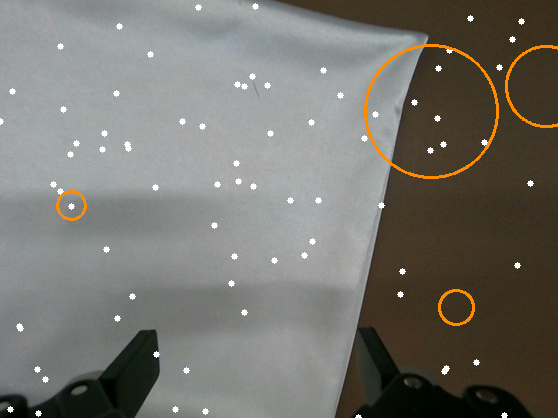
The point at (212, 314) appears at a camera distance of 0.252 m.
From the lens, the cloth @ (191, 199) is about 0.246 m away.
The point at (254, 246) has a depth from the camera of 0.252 m.
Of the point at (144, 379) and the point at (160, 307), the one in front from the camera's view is the point at (144, 379).
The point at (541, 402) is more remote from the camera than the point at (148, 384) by 0.145 m.
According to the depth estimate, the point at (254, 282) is 0.253 m from the camera.
